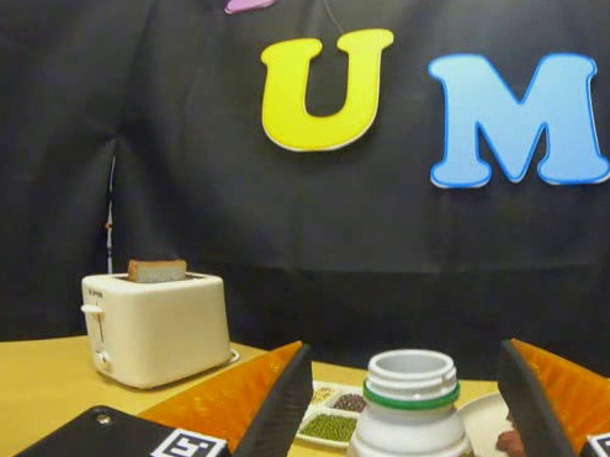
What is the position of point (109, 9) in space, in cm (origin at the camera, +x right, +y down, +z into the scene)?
(-53.3, -57.7, 77.5)

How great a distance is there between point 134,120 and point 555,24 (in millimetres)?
923

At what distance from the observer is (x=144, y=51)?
2.942ft

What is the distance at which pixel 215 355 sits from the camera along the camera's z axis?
1.875 ft

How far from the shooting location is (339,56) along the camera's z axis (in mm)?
689

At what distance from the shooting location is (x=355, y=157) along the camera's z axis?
670 millimetres

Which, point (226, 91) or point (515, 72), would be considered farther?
point (226, 91)

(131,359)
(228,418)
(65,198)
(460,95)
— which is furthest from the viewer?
(65,198)

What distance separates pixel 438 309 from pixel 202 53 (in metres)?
0.80

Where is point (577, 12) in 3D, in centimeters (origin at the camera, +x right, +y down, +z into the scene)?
(44.9, -43.0, 48.4)

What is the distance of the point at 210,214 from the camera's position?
2.655 ft

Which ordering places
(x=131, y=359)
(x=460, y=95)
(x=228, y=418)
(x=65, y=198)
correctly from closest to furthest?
(x=228, y=418), (x=131, y=359), (x=460, y=95), (x=65, y=198)

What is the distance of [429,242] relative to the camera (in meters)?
0.61

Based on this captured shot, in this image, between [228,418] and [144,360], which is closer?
[228,418]

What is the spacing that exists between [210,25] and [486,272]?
0.87 m

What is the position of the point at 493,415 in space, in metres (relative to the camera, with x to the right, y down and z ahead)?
(0.167, 0.217, 0.325)

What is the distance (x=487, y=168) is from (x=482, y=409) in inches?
16.11

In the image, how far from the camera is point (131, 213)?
87.7 centimetres

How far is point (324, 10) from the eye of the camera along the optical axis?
0.71 meters

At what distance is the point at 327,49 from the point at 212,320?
580 mm

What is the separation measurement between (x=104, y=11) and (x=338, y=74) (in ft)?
2.10

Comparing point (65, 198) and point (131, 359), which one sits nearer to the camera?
point (131, 359)

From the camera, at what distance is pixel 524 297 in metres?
0.54
